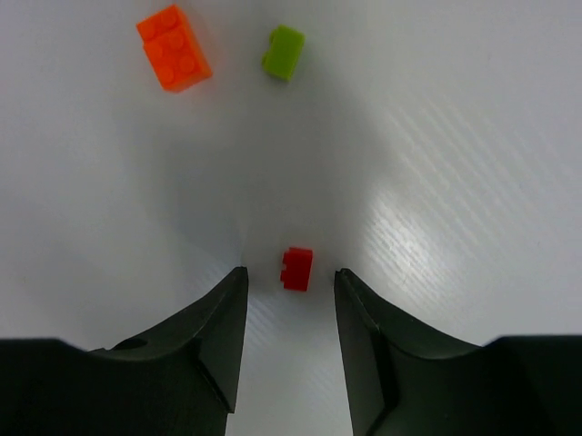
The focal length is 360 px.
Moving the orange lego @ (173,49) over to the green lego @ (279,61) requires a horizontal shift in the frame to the right.
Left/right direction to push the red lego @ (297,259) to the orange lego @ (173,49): left.
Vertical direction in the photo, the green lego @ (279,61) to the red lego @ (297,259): down.
